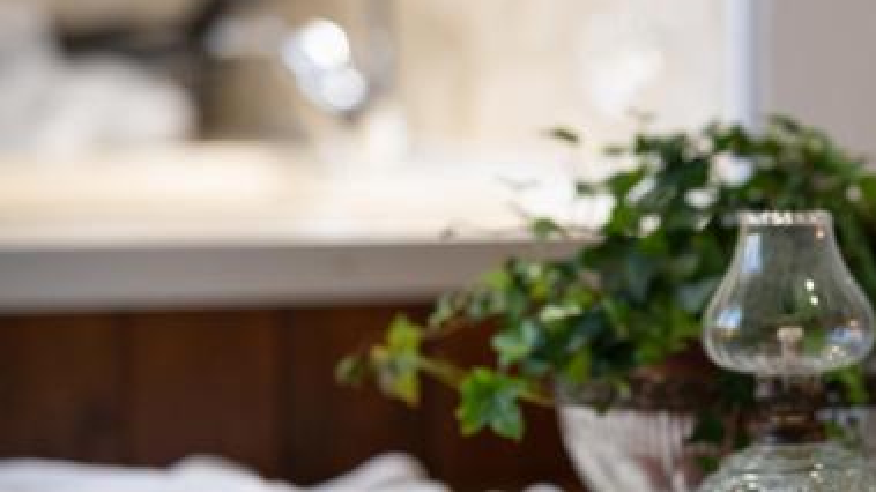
End to end, the green ivy leaf at (401, 361) spans about 0.05 metres.
The distance from the camera to the green ivy leaf at (401, 361) is 2.03 metres.
